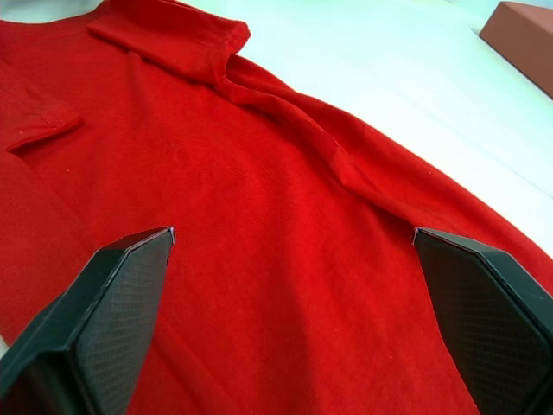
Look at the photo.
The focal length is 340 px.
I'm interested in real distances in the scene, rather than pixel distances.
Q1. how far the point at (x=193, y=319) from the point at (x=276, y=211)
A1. 7.6 cm

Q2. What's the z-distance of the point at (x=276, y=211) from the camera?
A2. 19.7 cm

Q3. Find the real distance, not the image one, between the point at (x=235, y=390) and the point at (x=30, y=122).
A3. 17.9 cm

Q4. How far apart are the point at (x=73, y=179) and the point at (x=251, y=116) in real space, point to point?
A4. 12.8 cm

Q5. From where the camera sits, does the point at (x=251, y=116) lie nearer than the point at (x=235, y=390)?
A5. Nope

